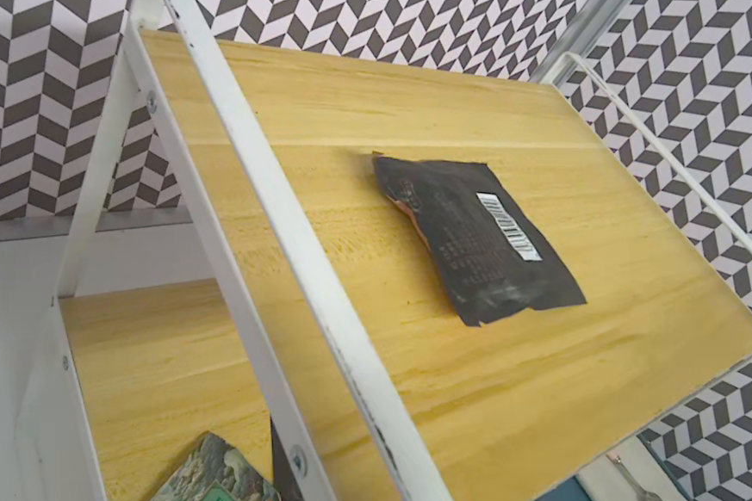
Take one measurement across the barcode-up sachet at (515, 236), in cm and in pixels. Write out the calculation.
Actual span ~ 3.5 cm
Edges: (483, 193), (534, 261)
Span in the image = sqrt((534 - 483)**2 + (261 - 193)**2) = 85 px
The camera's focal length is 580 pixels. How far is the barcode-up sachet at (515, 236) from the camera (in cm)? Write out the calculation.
Depth = focal length * actual span / span in the image = 580 * 3.5 / 85 = 23.9 cm
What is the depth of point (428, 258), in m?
0.217
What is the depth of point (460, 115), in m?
0.304
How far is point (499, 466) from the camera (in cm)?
17.0
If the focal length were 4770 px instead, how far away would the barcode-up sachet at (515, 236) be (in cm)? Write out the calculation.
Depth = focal length * actual span / span in the image = 4770 * 3.5 / 85 = 196.4 cm
